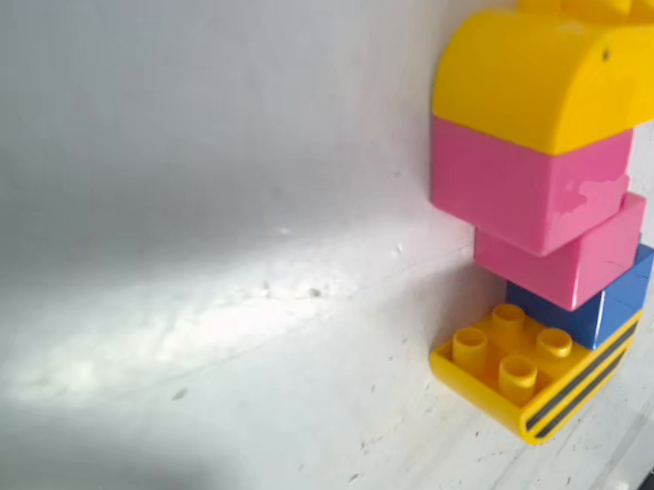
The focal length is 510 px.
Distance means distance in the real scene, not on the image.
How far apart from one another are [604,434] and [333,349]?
0.797 ft

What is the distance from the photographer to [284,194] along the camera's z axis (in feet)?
0.300

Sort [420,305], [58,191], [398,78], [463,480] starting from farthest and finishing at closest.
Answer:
[463,480]
[420,305]
[398,78]
[58,191]

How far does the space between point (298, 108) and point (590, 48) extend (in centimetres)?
5.0

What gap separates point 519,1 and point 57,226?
0.091 meters

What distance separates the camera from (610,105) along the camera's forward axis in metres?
0.090

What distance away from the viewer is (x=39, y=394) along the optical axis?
82 millimetres

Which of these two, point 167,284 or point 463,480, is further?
point 463,480

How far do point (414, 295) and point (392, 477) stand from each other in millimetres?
54

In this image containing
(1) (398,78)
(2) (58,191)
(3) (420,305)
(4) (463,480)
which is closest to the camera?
(2) (58,191)

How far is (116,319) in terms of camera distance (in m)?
0.084

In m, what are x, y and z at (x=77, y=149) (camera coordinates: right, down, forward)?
(-0.028, -0.010, 0.074)

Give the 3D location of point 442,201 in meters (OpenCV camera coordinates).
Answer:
(0.026, -0.009, 0.110)

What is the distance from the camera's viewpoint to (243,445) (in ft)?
0.349

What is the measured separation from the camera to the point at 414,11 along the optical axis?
9.3 cm

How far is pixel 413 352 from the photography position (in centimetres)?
12.9

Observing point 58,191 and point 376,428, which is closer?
point 58,191

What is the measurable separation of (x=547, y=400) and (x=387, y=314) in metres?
0.047

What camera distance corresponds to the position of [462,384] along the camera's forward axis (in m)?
0.127

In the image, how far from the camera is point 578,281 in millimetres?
109

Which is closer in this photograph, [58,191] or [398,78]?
[58,191]

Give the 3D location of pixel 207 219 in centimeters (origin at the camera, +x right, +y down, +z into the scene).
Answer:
(-1.6, -0.3, 8.6)

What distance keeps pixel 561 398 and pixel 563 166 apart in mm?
65
